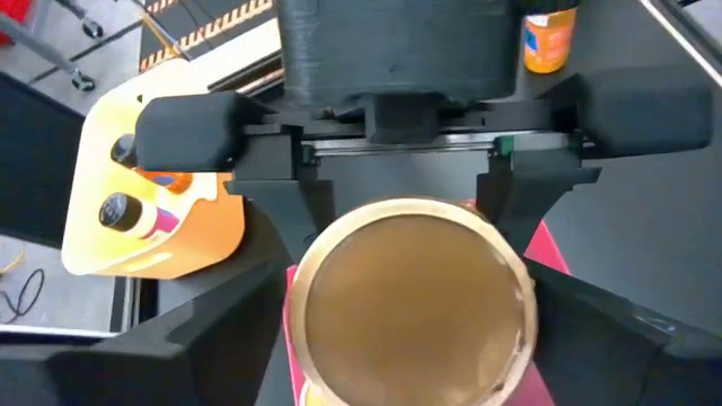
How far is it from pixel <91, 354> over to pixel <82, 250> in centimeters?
Looks like 49 centimeters.
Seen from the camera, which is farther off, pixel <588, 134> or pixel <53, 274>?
Pixel <53, 274> lies farther out.
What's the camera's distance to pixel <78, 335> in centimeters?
Maybe 123 centimeters.
